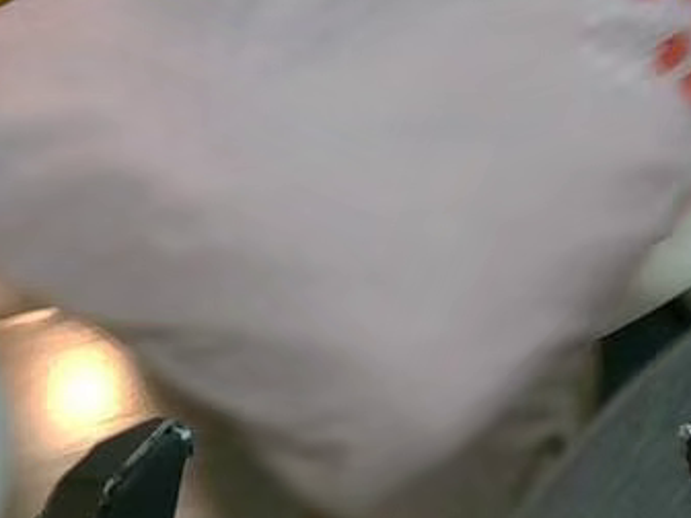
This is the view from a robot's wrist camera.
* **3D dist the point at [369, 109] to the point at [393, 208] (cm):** 4.9
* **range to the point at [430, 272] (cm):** 37.0
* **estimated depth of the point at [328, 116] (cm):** 38.8
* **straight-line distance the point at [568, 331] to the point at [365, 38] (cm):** 16.8
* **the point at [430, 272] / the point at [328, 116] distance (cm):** 8.5
